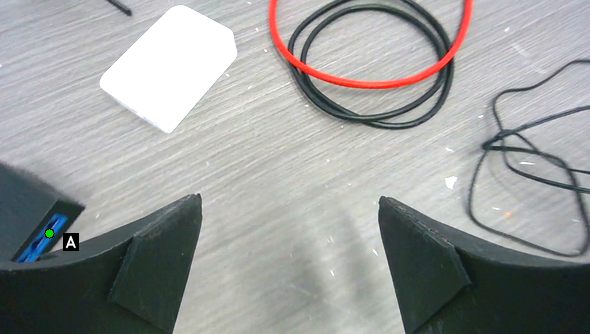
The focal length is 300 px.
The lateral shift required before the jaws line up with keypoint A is 172 mm to the left.
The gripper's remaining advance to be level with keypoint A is 18 mm.
